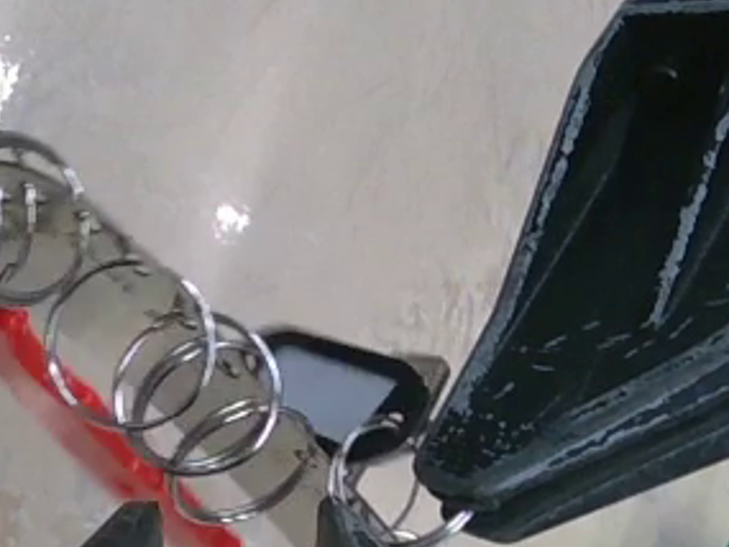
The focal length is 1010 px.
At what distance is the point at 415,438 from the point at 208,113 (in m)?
0.24

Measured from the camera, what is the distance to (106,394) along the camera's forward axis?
333mm

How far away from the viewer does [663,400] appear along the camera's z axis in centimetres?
13.3

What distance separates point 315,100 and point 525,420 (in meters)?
0.29

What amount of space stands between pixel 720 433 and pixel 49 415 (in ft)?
0.78

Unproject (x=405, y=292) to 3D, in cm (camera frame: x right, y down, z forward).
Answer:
(1.6, 0.9, 43.1)

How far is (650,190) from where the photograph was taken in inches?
6.18

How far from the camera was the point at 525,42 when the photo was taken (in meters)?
0.50

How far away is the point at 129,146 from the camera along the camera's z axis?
0.35 meters

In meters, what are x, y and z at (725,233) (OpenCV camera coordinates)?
(0.048, -0.005, 0.145)

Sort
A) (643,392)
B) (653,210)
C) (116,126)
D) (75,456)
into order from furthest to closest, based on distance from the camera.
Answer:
1. (116,126)
2. (75,456)
3. (653,210)
4. (643,392)

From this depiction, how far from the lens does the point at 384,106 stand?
17.29 inches

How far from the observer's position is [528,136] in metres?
0.50

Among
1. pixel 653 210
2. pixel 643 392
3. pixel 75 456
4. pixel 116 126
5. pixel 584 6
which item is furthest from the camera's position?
pixel 584 6

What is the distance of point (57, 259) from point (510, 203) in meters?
0.23

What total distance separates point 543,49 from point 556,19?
0.83 inches

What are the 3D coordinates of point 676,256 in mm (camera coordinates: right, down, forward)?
(42, -2, 143)

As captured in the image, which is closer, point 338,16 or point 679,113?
point 679,113

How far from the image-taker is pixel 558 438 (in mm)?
136

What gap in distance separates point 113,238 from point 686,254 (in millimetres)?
240

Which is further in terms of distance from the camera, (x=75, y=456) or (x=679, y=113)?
(x=75, y=456)

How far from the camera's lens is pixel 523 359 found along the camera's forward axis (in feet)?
0.48

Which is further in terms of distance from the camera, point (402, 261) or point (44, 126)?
point (402, 261)
